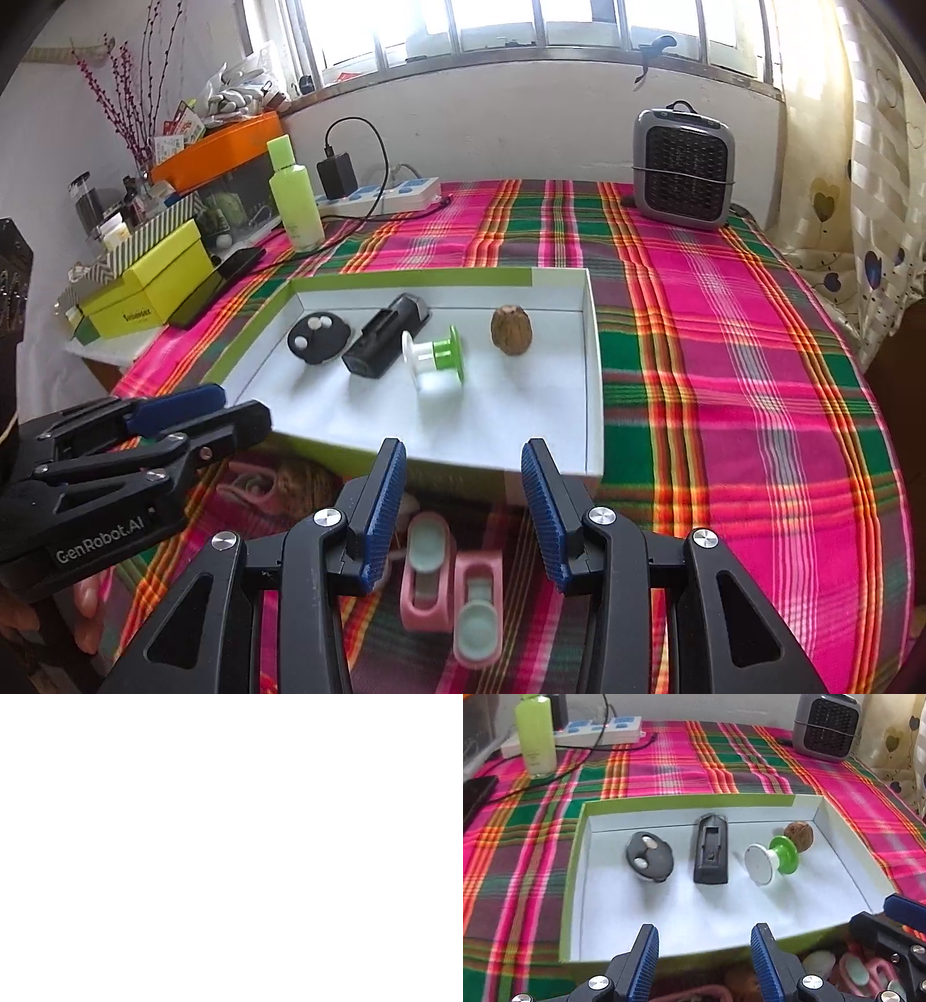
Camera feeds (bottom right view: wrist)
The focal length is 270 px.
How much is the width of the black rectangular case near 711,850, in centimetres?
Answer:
2.5 cm
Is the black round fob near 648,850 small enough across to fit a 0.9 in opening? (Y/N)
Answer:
N
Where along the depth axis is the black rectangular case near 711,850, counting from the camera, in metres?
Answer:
0.206 m
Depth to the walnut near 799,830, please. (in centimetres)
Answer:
22.7 cm
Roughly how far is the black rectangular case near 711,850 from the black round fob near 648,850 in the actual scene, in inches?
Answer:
1.9 in
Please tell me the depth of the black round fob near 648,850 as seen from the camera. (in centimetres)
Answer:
20.4 cm
